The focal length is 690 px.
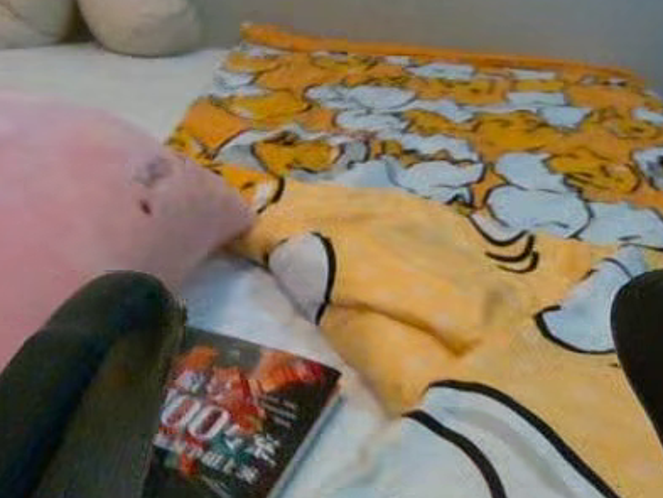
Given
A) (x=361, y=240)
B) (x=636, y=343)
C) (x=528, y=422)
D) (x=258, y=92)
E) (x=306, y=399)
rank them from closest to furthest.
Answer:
1. (x=636, y=343)
2. (x=528, y=422)
3. (x=306, y=399)
4. (x=361, y=240)
5. (x=258, y=92)

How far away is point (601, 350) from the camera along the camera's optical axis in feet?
1.292

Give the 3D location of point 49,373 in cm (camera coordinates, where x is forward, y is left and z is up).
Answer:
(7.0, 2.9, -1.3)

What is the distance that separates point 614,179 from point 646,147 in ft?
0.532

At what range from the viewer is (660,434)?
0.093 metres

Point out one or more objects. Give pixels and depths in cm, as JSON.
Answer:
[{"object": "dark book", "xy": [223, 433], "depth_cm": 38.8}, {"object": "yellow patterned blanket", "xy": [517, 245], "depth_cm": 58.1}]

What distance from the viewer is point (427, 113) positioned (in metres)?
1.031

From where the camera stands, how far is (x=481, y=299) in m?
0.461

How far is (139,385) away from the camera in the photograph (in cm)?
8.7

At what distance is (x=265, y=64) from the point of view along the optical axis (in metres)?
1.242

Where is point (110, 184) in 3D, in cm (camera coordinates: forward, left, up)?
(41.3, 13.3, 3.8)

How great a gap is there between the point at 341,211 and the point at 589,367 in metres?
0.261

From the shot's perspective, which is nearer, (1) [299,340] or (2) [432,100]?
(1) [299,340]

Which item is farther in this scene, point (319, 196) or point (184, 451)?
point (319, 196)

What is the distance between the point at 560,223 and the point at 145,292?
0.654 metres

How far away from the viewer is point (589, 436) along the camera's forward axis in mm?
326

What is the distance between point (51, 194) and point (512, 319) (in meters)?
0.286

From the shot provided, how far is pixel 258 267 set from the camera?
1.896 feet
